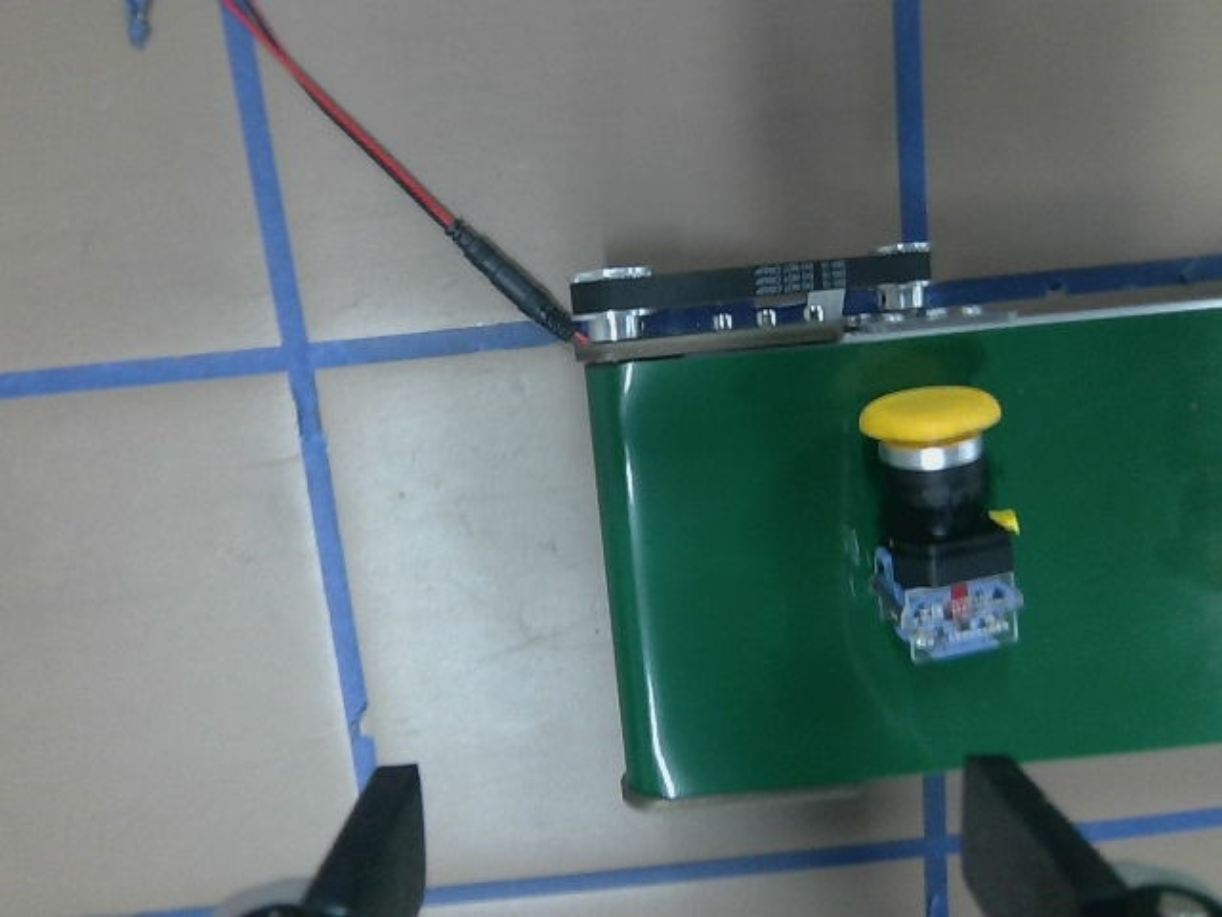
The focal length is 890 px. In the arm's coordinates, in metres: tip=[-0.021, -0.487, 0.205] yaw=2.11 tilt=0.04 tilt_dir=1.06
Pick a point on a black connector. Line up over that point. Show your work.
Black connector: at (516, 285)
Spot straight below the gripper: (649, 582)
Offset right in the image ≈ -0.045 m
Offset up in the image ≈ 0.098 m
Image right, in the arm's axes = (cos(yaw), sin(yaw)) = (cos(2.11), sin(2.11)) = (-0.513, 0.858)
Image up, in the arm's axes = (-sin(yaw), cos(yaw)) = (-0.858, -0.513)
Move = offset right × image right + offset up × image up = -0.045 × (-0.513, 0.858) + 0.098 × (-0.858, -0.513) = (-0.061, -0.089) m
Goal = tip + move = (-0.021, -0.487) + (-0.061, -0.089) = (-0.082, -0.576) m
Length of the move = √((-0.061)² + (-0.089)²) = 0.108 m
Lined up before moving (within 0.02 m)? 0.108 ≥ 0.02, so no
